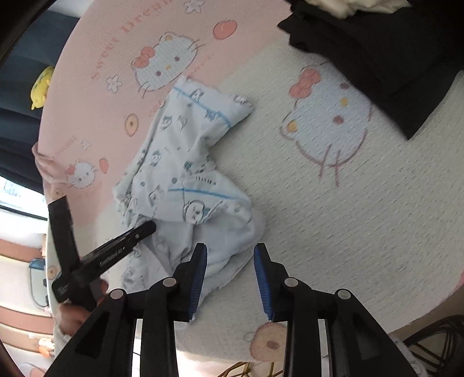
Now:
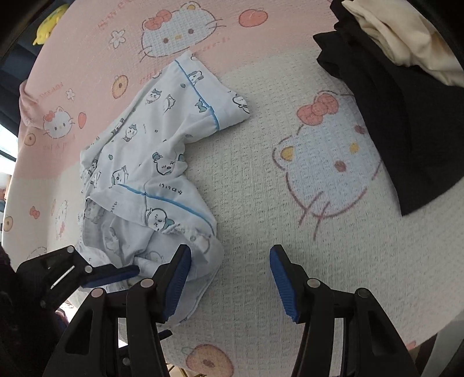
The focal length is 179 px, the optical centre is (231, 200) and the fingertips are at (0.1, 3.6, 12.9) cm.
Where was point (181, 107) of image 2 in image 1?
[193, 123]
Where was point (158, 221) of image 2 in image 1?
[196, 213]
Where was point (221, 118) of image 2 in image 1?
[230, 118]
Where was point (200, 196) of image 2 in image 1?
[232, 183]
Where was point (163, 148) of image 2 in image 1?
[190, 156]
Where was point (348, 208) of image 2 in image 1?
[357, 150]
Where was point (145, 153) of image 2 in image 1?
[175, 169]
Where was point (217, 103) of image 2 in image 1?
[223, 108]
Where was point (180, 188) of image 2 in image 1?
[214, 180]
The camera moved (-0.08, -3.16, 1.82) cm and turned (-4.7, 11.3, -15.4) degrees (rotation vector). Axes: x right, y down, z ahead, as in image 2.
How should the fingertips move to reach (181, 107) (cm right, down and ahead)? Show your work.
In image 1: (193, 123)
Lens distortion: too large to triangulate
Estimated depth: about 20.3 cm
Right of the camera: about -6.6 cm
Down from the camera: about -12.0 cm
From the fingertips = (right, down, depth) - fingertips = (-6.6, -12.0, 20.3) - (0.1, 3.6, 12.9) = (-6.7, -15.6, 7.4) cm
Between the fingers? no
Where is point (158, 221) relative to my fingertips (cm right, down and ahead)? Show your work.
In image 1: (196, 213)
Lens distortion: small
With the camera's turn undone = (196, 213) rotated by (4.7, -11.3, 15.4) degrees = (157, 183)
Parallax in y = 183 - 221 = -38 px
Pixels from centre = 183 - 200 = -17 px
Depth = (focal length * move down - pixels from centre * move ahead) / parallax = (179 * (-3.16) - (-17) * 1.82) / (-38) = (-565.64 - (-30.94)) / (-38) = -534.7 / (-38) = 14.1 cm
Right of the camera: about -6.1 cm
Down from the camera: about 1.7 cm
From the fingertips = (right, down, depth) - fingertips = (-6.1, 1.7, 14.1) - (0.1, 3.6, 12.9) = (-6.2, -1.9, 1.2) cm
Between the fingers? no
